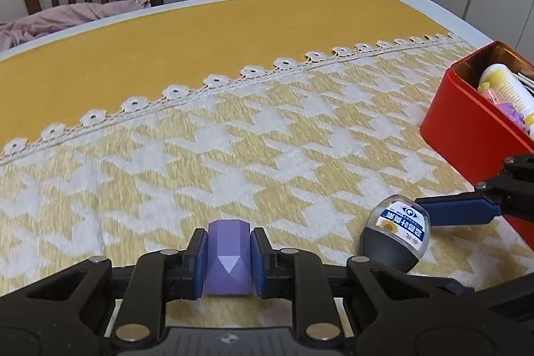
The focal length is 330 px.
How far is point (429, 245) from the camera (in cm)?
16.8
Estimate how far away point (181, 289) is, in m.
0.101
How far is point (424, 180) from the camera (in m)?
0.202
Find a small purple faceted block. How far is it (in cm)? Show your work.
Location: (230, 237)
Endpoints: (229, 219), (229, 294)
Apparent size = 294 − 219 = 75 px
Physical size ≈ 3.4 cm
Distance = focal length × physical size / apparent size = 330 × 3.4 / 75 = 15.0 cm
